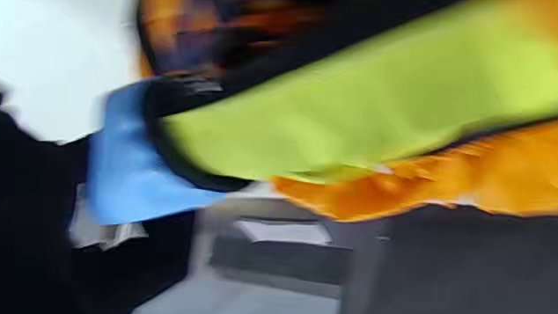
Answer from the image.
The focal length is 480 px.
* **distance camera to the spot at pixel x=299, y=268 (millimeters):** 719
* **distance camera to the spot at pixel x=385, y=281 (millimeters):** 627
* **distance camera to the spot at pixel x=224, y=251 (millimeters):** 821
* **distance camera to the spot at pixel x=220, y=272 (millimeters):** 812
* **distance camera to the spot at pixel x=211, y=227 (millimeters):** 853
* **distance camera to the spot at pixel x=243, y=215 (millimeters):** 818
